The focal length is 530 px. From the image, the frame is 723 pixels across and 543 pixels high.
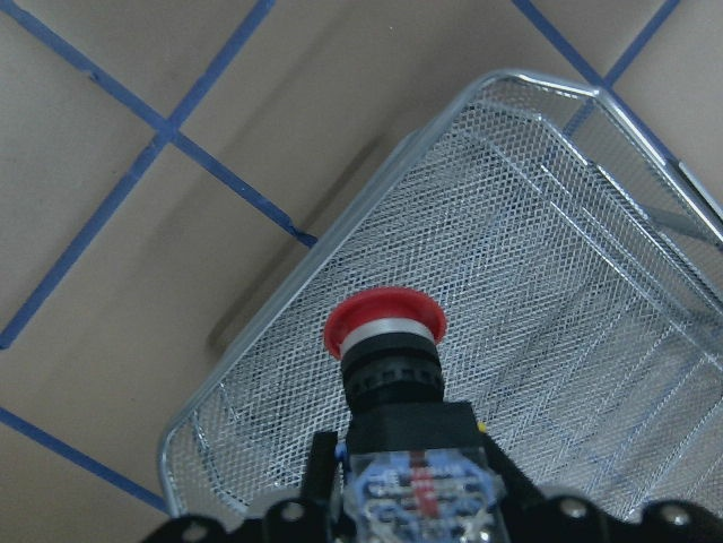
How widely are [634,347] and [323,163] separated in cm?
28.7

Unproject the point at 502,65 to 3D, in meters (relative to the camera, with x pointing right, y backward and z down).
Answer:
(0.104, -0.396, -0.155)

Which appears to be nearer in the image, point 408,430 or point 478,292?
point 408,430

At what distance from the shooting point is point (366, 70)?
379 millimetres

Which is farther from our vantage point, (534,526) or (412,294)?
(412,294)

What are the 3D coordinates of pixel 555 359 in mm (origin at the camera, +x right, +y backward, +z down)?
(149, -409, 68)

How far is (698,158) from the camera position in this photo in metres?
0.438

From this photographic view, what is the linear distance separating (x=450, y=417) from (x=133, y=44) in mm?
330

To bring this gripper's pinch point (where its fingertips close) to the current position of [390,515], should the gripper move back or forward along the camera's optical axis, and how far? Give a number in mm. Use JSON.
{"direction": "back", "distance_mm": 26}

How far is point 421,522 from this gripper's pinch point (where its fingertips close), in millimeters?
28

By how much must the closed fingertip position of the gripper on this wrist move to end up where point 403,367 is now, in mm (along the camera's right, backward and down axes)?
(2, -16, -26)

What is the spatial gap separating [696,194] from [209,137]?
0.297 m

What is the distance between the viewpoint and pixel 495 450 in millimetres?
141

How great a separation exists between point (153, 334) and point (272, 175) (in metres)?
0.147

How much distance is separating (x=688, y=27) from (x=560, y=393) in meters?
0.306

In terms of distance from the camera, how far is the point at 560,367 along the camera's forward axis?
411 millimetres

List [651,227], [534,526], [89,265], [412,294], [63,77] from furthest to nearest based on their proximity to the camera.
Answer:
[89,265]
[63,77]
[651,227]
[412,294]
[534,526]

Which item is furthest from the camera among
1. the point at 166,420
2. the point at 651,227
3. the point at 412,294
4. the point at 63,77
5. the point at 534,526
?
the point at 166,420

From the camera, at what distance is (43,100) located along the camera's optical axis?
34.7 centimetres

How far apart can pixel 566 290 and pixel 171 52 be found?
332 millimetres

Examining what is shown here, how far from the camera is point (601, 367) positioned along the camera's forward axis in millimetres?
419

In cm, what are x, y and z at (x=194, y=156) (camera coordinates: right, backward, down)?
(-11.9, -37.1, -8.1)

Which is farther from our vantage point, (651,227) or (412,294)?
(651,227)

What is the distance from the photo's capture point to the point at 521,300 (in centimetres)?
39.6

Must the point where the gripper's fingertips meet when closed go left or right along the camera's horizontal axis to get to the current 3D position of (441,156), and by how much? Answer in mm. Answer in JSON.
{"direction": "right", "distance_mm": 43}

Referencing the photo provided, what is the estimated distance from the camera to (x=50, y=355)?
1.248 ft

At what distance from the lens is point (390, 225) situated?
1.223ft
